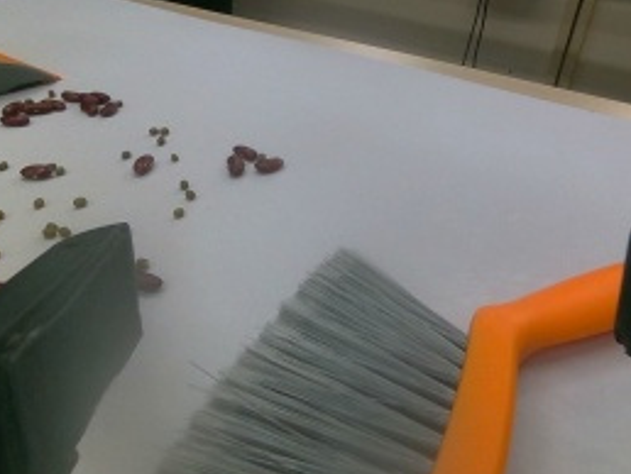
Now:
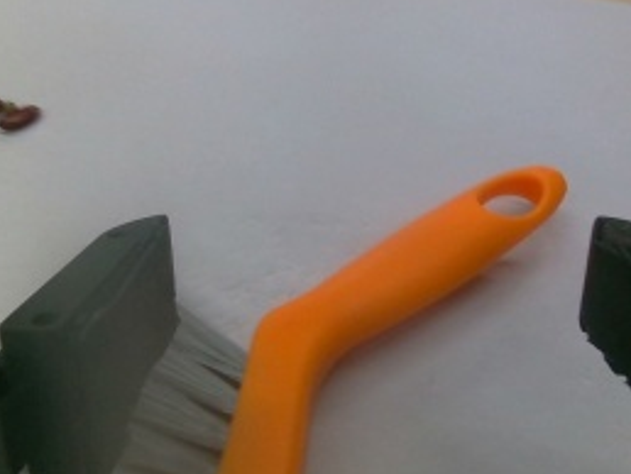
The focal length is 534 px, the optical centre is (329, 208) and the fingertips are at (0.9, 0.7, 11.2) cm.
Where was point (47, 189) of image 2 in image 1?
[293, 213]
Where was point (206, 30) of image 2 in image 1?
[398, 126]
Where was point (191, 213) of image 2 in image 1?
[399, 245]
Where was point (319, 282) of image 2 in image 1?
[513, 299]
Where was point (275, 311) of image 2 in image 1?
[485, 307]
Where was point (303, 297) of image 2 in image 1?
[504, 304]
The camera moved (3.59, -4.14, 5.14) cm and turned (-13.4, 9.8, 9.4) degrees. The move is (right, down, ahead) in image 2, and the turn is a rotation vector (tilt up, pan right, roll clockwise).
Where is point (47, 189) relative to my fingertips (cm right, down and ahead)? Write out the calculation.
Same point in image 1: (293, 213)
Lens distortion: small
Without the rotation = (293, 213) rotated by (13.4, -9.8, -9.4) degrees = (188, 99)
Parallax in x = 188 - 47 = 141 px
Pixels from centre = 188 - 329 = -141 px
Depth = (focal length * move right - pixels from centre * move ahead) / parallax = (534 * 3.59 - (-141) * 5.14) / 141 = (1917.06 - (-724.74)) / 141 = 2641.8 / 141 = 18.7 cm
Right of the camera = (x - centre x) * depth / focal length = (47 - 329) * 18.7 / 534 = -9.9 cm
Down from the camera = (y - centre y) * depth / focal length = (189 - 208) * 18.7 / 534 = -0.7 cm
Offset = (right, down, depth) - fingertips = (-9.9, -0.7, 18.7) - (0.9, 0.7, 11.2) = (-10.8, -1.4, 7.5) cm
Is that point where the fingertips would close? no
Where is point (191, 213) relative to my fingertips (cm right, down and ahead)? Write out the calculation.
Same point in image 1: (399, 245)
Lens distortion: small
Without the rotation = (399, 245) rotated by (13.4, -9.8, -9.4) degrees = (302, 115)
Parallax in x = 302 - 191 = 111 px
Pixels from centre = 302 - 329 = -27 px
Depth = (focal length * move right - pixels from centre * move ahead) / parallax = (534 * 3.59 - (-27) * 5.14) / 111 = (1917.06 - (-138.78)) / 111 = 2055.84 / 111 = 18.5 cm
Right of the camera = (x - centre x) * depth / focal length = (191 - 329) * 18.5 / 534 = -4.8 cm
Down from the camera = (y - centre y) * depth / focal length = (213 - 208) * 18.5 / 534 = 0.2 cm
Offset = (right, down, depth) - fingertips = (-4.8, 0.2, 18.5) - (0.9, 0.7, 11.2) = (-5.7, -0.5, 7.3) cm
Is that point where the fingertips would close? no
